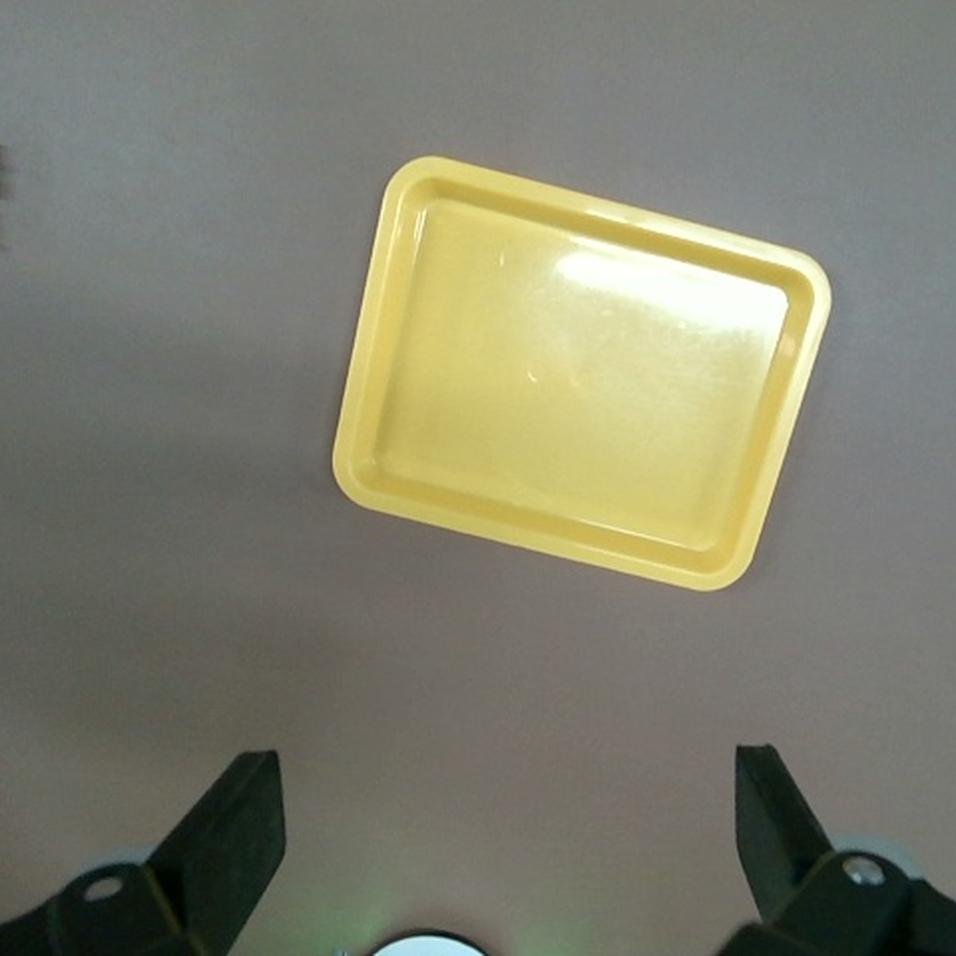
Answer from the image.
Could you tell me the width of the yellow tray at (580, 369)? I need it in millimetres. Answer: Around 332 mm across.
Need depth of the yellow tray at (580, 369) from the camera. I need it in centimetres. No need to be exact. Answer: I'd estimate 60 cm.
